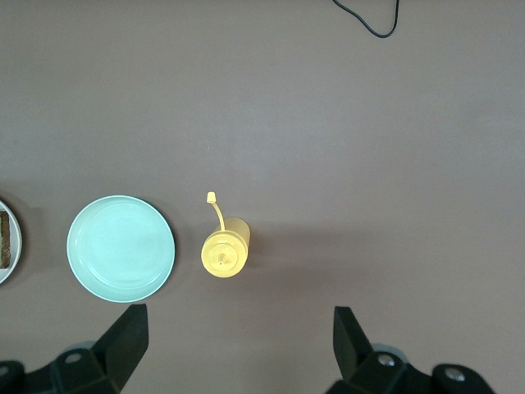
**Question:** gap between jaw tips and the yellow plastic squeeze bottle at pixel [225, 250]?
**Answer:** 26.0 centimetres

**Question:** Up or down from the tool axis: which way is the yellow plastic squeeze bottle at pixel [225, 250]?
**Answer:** down

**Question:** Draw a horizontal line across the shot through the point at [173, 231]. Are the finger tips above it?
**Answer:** no

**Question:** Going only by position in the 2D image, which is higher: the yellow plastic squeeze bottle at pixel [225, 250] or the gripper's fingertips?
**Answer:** the yellow plastic squeeze bottle at pixel [225, 250]

